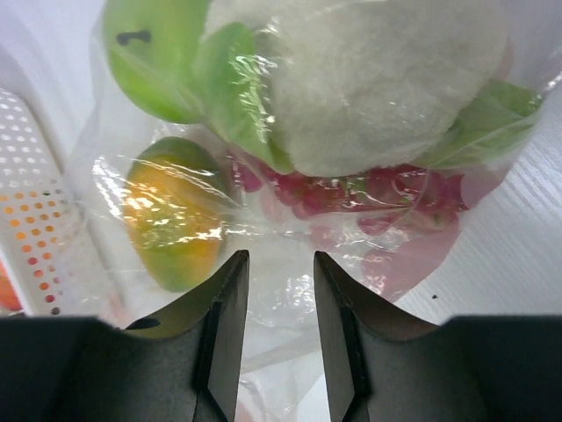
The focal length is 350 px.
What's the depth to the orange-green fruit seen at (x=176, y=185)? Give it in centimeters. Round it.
20 cm.
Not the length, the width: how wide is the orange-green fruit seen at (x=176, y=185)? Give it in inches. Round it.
2 in.
